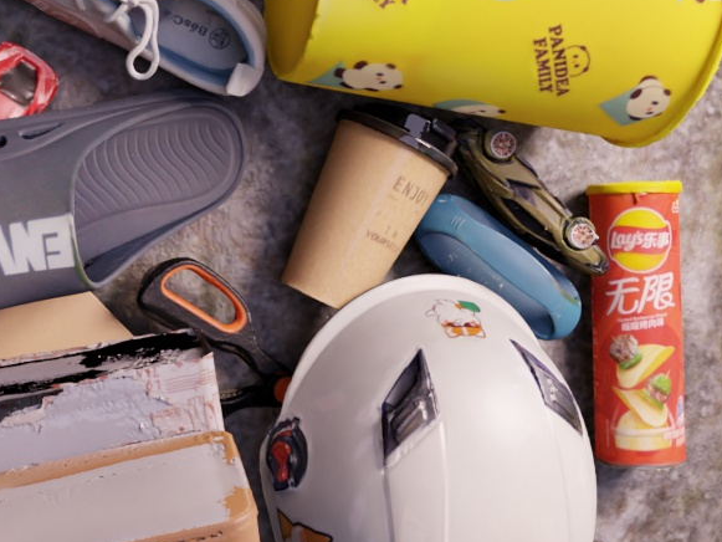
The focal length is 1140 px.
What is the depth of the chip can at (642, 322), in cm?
87.3
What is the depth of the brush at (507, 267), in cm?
81.9
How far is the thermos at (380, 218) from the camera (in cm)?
78.3
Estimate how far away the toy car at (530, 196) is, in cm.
82.7
